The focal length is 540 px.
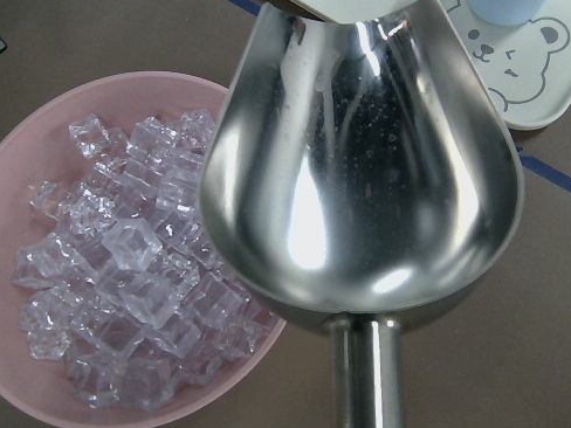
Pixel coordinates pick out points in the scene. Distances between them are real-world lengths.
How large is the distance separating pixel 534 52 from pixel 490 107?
258 millimetres

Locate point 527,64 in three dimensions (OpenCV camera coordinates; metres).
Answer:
(0.180, -0.112, 0.394)

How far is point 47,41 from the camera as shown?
0.467m

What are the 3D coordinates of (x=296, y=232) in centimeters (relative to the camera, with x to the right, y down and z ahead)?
(0.4, 0.6, 18.9)

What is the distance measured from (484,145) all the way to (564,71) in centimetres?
26.4

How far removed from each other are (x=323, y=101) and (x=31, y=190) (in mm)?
233

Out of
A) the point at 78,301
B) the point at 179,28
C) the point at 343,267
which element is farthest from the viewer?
the point at 179,28

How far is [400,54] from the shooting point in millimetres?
194

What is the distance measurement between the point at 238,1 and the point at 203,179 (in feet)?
1.019

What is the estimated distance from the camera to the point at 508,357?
33.8 cm

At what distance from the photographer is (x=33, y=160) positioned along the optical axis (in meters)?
0.344

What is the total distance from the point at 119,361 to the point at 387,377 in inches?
9.31

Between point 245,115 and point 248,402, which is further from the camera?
point 248,402

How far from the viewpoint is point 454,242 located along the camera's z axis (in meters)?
0.176

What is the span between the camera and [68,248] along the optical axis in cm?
33.6

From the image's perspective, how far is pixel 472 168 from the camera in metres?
0.180

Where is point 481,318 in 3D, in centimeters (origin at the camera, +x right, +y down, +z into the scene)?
(12.8, 6.9, 34.8)

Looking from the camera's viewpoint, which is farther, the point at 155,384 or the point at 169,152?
the point at 169,152

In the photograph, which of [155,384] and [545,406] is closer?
[155,384]

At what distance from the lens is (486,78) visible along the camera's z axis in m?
0.395

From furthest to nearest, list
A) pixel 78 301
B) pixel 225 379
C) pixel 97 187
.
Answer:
pixel 97 187, pixel 78 301, pixel 225 379

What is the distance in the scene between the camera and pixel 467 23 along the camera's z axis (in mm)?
412

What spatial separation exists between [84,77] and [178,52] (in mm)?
79
